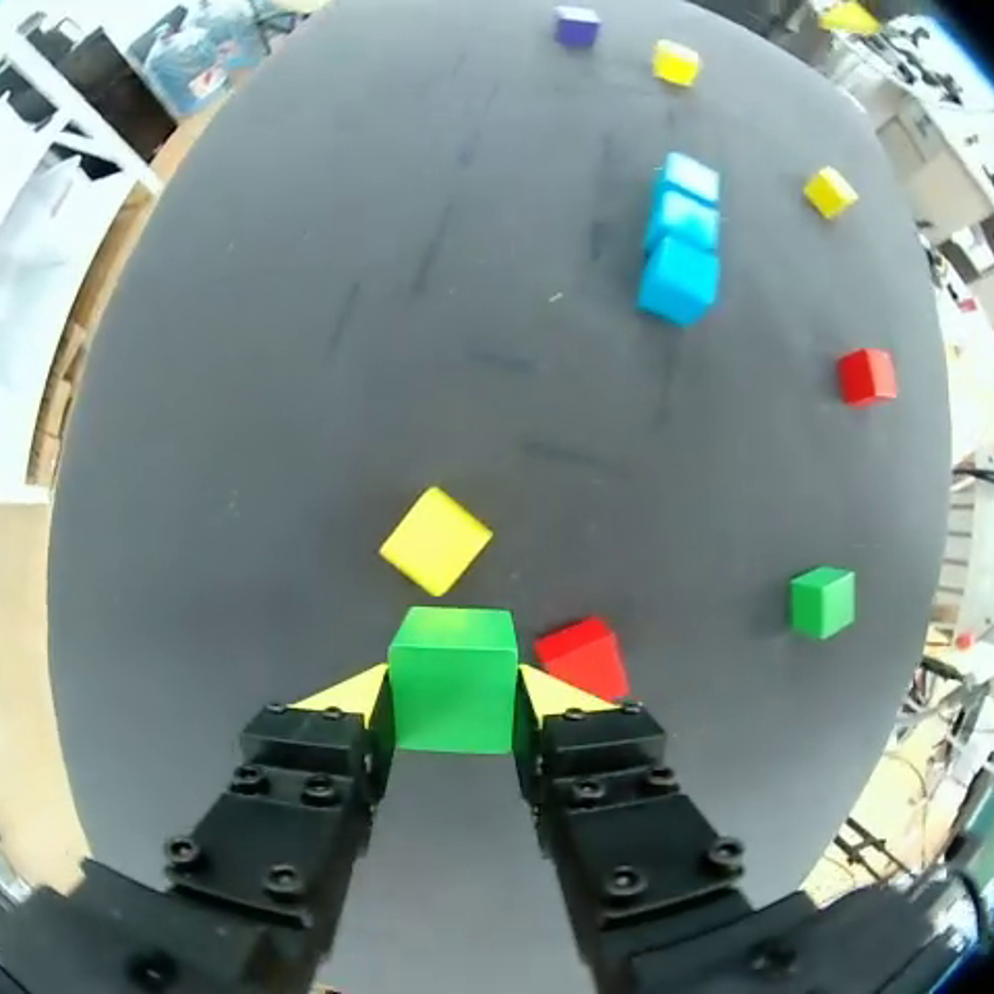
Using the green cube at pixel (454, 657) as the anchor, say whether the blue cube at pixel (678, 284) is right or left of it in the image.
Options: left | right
right
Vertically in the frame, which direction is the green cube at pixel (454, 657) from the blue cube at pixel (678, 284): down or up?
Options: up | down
down
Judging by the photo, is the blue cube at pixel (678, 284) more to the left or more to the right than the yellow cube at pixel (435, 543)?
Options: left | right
right
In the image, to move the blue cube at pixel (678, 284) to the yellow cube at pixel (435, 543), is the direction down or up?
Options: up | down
down
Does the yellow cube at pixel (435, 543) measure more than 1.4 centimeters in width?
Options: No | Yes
Yes
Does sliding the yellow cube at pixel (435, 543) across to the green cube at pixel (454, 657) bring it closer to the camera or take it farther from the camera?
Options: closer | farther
closer
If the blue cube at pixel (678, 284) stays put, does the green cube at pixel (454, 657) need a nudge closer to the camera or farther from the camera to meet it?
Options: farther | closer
farther
